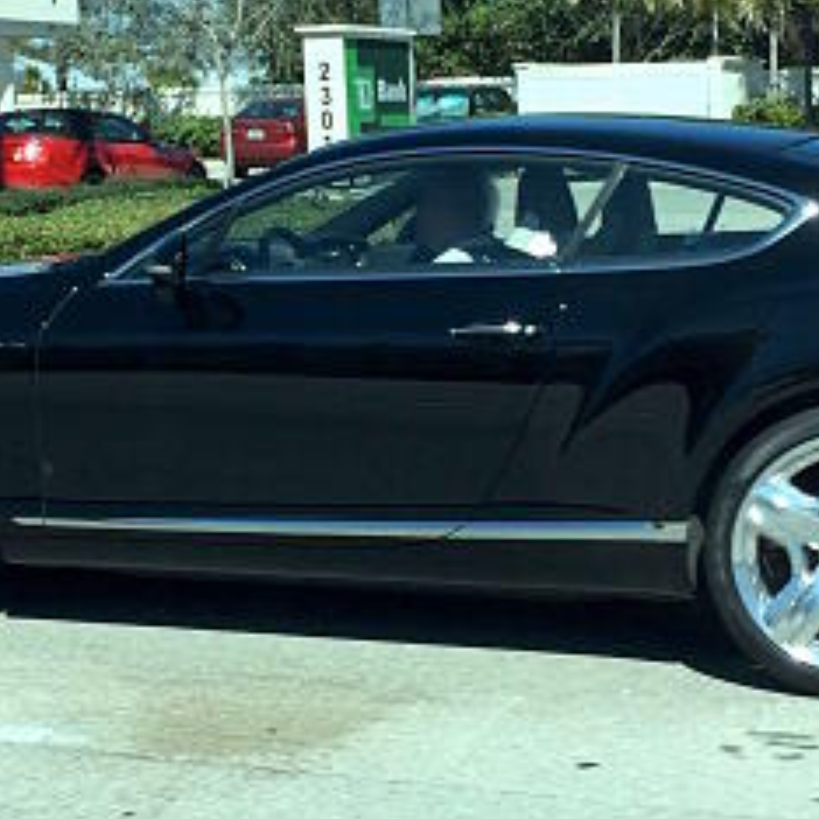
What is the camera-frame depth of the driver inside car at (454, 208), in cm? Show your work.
Edge pixels: (456, 164), (455, 261)
Real size across the line of sight ≈ 29.2 cm
Size in pixels = sqrt((456 - 455)^2 + (261 - 164)^2) = 97 px
Focal length ≈ 1870 px
Depth = focal length * real size / size in pixels = 1870 * 29.2 / 97 = 562.9 cm
